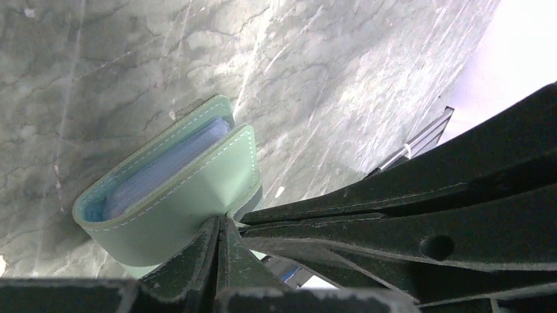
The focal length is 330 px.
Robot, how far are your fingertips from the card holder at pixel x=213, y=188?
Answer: approximately 0.9 inches
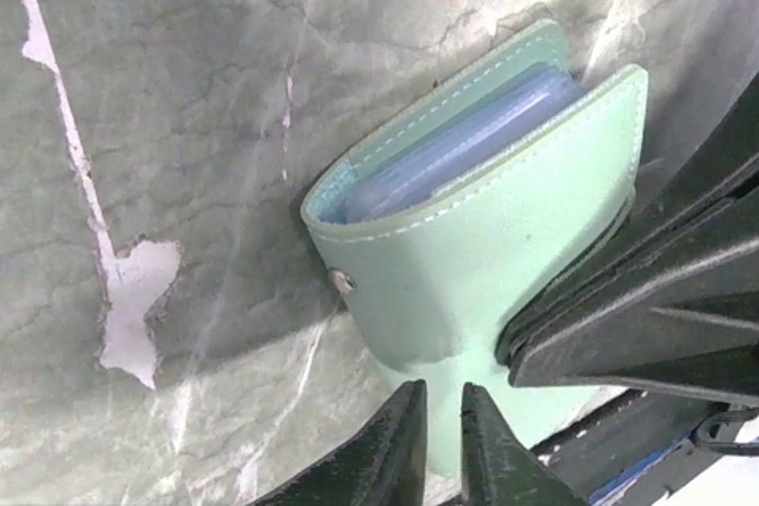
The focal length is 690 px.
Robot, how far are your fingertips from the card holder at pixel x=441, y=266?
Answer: approximately 1.1 inches
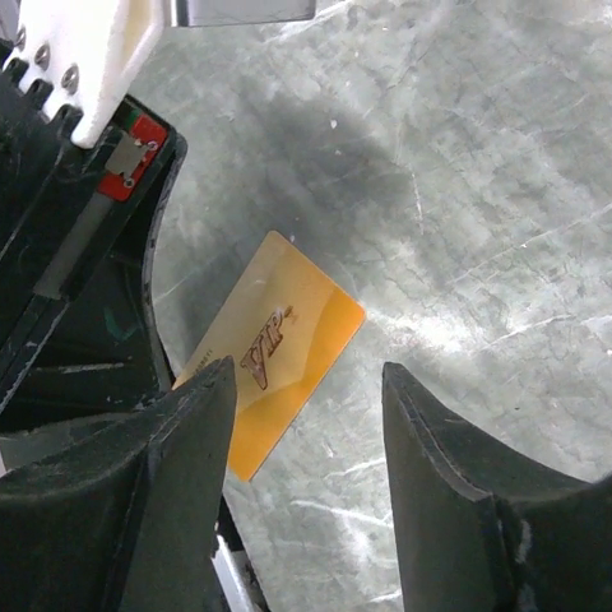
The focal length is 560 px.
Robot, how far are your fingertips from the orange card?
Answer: approximately 2.5 inches
